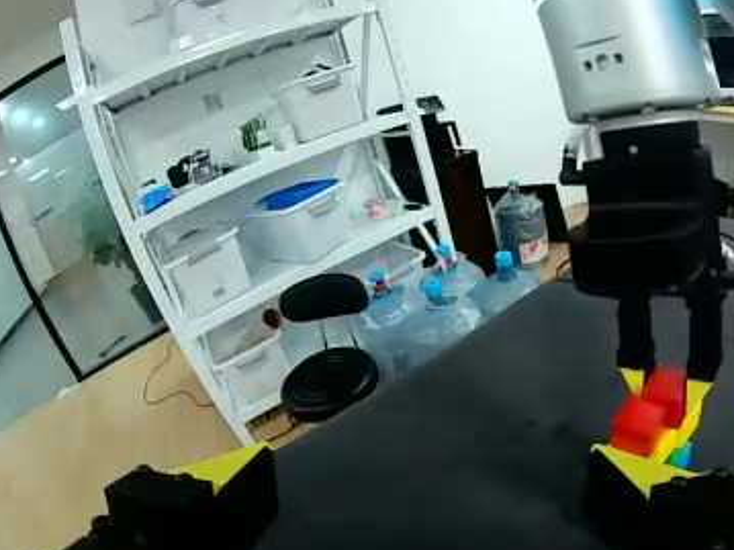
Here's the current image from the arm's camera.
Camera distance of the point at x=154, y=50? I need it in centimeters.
Approx. 147.6cm
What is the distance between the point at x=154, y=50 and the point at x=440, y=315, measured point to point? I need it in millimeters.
Approx. 1580mm
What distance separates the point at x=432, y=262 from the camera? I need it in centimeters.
Approx. 205.9cm
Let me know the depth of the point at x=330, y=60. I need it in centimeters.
Approx. 180.6cm
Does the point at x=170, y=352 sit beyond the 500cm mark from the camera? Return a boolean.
False
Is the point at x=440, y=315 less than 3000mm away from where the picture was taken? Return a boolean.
True
